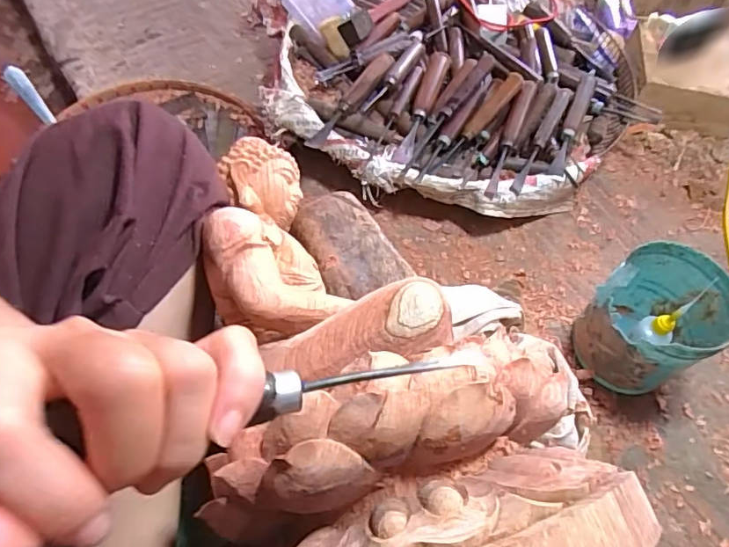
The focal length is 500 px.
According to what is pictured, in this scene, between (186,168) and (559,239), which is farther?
(559,239)

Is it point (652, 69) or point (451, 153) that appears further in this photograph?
point (652, 69)

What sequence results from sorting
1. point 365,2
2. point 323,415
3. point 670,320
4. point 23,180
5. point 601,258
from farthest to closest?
point 365,2, point 601,258, point 670,320, point 23,180, point 323,415

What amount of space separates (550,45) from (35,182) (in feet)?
2.23

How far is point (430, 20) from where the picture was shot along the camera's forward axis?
2.425 ft

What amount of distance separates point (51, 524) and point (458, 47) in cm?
71.2

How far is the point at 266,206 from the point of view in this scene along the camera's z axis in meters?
0.42

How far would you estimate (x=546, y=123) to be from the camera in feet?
2.00

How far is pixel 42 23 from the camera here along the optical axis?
0.81 meters

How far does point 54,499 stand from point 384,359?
149 millimetres

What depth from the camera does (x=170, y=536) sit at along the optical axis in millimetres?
356

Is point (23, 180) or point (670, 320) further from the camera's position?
point (670, 320)

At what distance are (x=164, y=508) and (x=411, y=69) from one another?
554mm

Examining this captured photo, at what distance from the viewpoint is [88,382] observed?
130 mm

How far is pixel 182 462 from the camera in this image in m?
0.15

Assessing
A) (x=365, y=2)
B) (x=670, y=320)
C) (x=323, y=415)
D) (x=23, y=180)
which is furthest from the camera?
(x=365, y=2)

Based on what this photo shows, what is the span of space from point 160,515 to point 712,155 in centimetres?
78.5

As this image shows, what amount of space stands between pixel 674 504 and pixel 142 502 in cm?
44.9

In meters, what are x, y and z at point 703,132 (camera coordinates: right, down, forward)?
(0.491, -0.204, 0.690)

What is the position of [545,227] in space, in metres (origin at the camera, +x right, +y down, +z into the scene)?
(0.226, -0.058, 0.609)

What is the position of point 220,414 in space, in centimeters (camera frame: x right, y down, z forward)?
(-4.2, 4.2, 15.2)

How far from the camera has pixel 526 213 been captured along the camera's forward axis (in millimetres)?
580

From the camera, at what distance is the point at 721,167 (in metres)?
0.67
